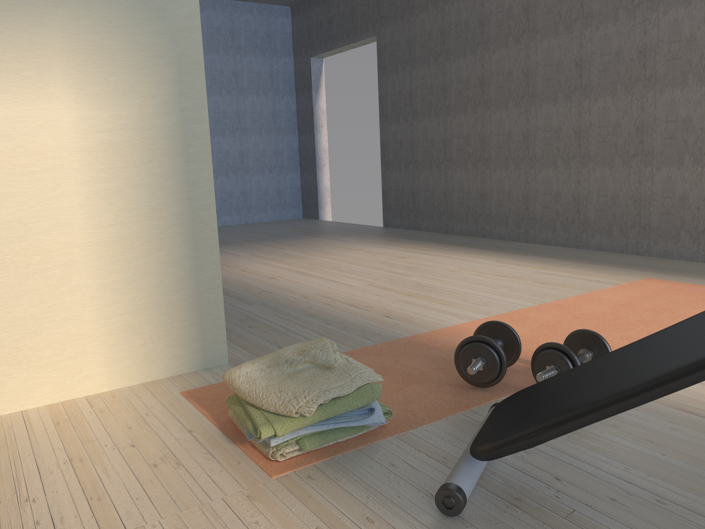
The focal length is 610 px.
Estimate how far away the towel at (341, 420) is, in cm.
176.9
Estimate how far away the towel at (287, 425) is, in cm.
174.3
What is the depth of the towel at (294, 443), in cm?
179.7
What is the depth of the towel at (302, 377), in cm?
176.0
